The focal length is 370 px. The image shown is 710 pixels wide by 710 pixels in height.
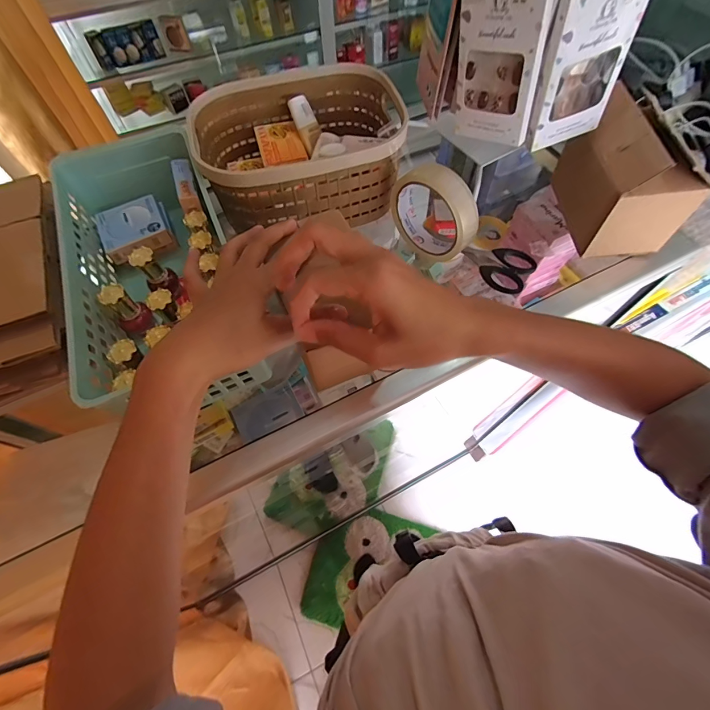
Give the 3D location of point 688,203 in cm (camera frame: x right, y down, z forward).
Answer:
(31.1, -14.1, 34.2)

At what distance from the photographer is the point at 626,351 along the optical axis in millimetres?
266

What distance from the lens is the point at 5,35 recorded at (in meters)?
0.727

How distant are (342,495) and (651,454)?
1076mm

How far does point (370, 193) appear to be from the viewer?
395 millimetres

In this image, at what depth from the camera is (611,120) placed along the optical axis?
1.163 feet

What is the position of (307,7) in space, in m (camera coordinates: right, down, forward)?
(-0.212, -1.534, 1.620)

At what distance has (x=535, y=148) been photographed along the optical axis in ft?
1.180

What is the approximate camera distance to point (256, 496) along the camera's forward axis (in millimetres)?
1248

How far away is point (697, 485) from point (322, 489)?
1.119m

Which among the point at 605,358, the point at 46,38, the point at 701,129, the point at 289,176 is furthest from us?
the point at 46,38

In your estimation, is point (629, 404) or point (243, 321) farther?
point (629, 404)

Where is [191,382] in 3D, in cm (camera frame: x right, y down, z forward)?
(-10.0, 1.7, 22.3)

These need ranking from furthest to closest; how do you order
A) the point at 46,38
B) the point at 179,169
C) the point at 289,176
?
1. the point at 46,38
2. the point at 179,169
3. the point at 289,176

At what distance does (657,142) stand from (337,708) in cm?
49.1

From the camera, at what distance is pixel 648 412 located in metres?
0.283

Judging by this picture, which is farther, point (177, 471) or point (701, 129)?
point (701, 129)

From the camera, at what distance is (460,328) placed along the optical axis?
225 mm

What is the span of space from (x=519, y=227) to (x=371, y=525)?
3.341ft

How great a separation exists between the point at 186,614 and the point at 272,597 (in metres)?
0.272

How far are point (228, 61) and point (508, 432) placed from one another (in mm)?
2524

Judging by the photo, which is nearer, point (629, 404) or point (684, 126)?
point (629, 404)

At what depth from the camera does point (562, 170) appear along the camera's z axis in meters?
0.413
